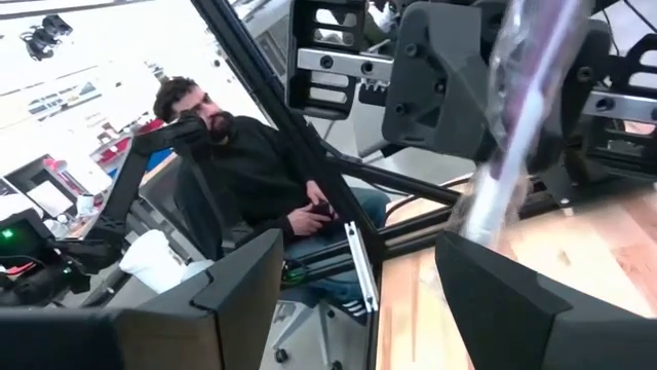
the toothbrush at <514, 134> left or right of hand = right
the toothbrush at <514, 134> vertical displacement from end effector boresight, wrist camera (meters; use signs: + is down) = -0.040
